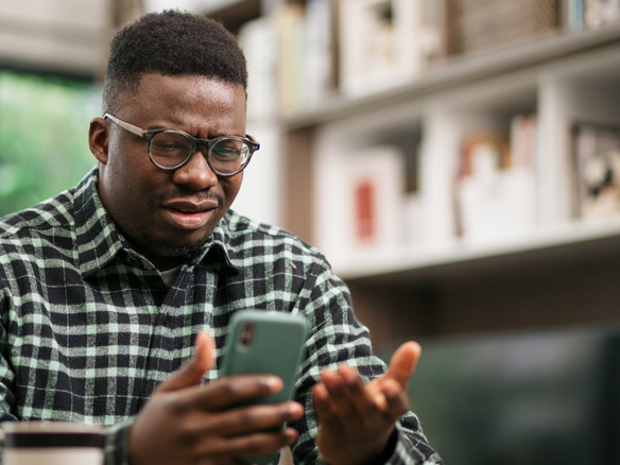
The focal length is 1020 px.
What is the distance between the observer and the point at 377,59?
2.85 meters

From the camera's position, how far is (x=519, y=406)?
7.96ft

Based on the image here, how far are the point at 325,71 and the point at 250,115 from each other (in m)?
0.36

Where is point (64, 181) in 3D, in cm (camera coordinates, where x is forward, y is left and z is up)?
(415, 100, 21)

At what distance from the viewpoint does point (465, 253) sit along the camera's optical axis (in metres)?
2.61

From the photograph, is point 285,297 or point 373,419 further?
point 285,297

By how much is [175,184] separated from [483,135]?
1.57m

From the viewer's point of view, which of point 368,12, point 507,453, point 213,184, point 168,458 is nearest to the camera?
point 168,458

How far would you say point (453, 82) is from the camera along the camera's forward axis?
2660 mm

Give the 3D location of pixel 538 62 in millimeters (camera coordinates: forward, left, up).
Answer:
(2465, -548, 408)

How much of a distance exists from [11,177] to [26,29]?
0.60 m

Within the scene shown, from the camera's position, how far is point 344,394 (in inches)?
38.2

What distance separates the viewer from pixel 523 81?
251 cm

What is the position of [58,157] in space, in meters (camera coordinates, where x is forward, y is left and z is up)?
(4.13, 1.02, 0.30)

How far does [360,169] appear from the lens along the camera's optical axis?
2961 mm

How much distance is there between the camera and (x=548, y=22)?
2.40m

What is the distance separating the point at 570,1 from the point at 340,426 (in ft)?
5.26

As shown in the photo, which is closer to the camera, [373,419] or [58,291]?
[373,419]

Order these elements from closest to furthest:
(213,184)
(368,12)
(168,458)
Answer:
(168,458)
(213,184)
(368,12)

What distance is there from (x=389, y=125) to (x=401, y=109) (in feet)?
0.43

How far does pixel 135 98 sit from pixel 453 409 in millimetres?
1556

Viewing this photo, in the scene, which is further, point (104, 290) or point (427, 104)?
point (427, 104)

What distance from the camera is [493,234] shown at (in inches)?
100
